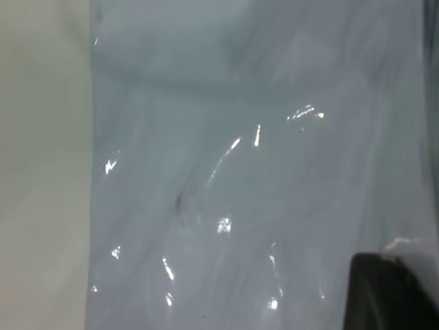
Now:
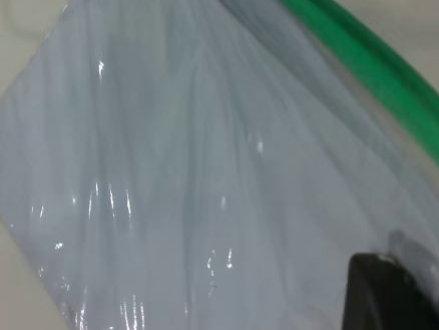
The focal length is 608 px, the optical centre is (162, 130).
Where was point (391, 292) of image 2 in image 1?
on the gripper
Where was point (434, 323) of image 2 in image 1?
on the gripper
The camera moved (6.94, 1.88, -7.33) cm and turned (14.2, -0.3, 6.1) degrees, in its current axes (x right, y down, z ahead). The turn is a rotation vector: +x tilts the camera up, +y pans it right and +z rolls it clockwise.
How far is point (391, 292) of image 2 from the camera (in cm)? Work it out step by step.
In image 1: it moves with the camera, so can't triangulate
Depth by eye ≈ 10.8 cm
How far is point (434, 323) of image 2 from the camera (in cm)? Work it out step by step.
In image 1: it moves with the camera, so can't triangulate
Depth by eye ≈ 12.2 cm
